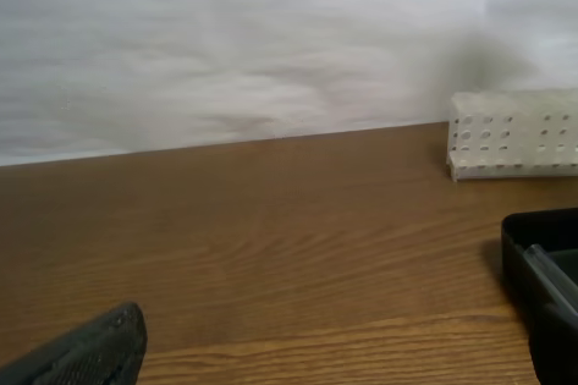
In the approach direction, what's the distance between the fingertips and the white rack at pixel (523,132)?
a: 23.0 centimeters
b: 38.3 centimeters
b
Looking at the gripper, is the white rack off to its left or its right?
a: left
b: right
b
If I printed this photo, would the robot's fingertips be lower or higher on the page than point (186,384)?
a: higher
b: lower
a
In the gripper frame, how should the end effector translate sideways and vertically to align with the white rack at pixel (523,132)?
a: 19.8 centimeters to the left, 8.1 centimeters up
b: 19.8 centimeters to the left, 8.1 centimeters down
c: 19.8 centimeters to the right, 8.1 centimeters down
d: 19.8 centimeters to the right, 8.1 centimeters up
c
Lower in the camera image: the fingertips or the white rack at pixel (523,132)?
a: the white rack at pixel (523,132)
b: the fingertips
b
